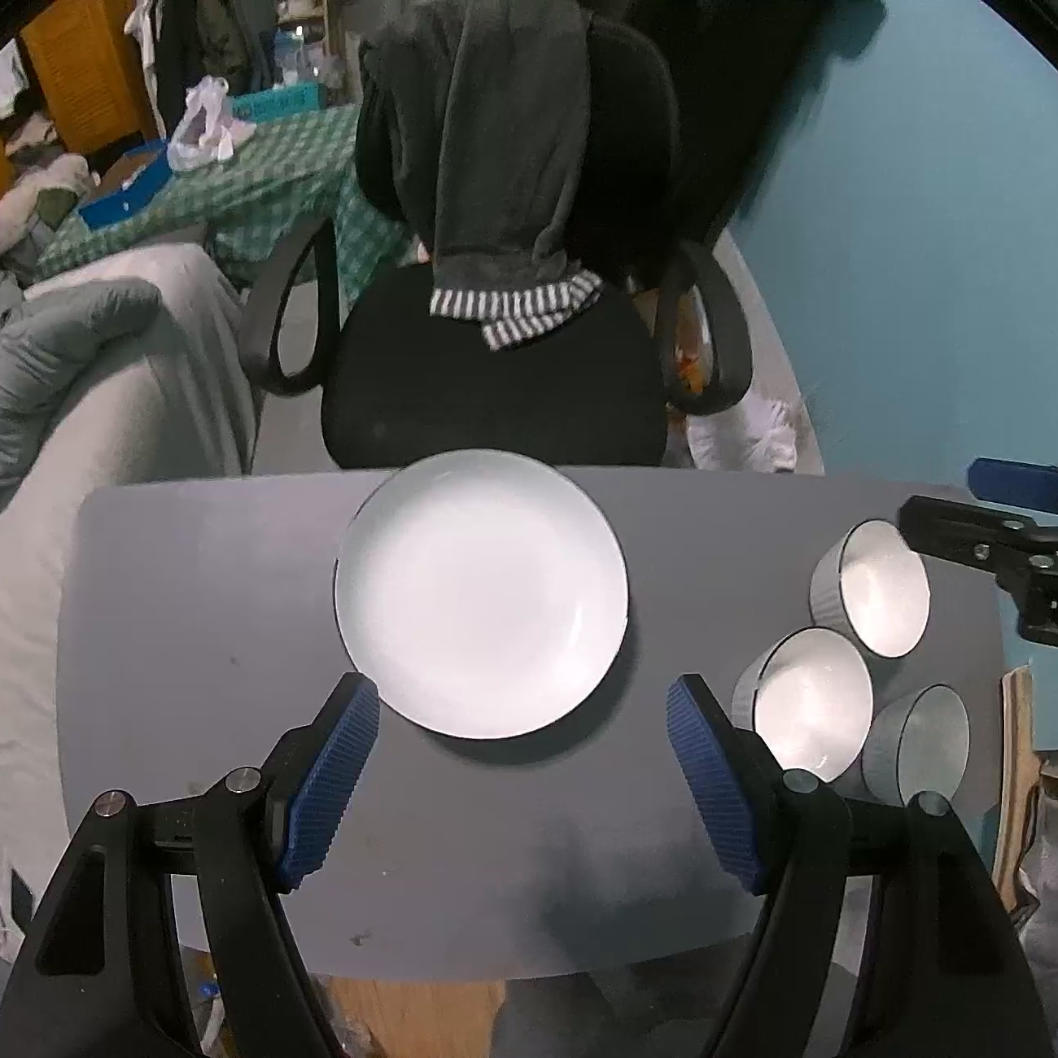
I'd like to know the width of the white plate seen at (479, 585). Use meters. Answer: 0.177 m
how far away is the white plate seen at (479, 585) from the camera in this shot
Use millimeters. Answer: 327 mm
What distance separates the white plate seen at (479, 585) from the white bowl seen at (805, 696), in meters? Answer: 0.261 m
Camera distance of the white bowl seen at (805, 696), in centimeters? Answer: 32.6 cm
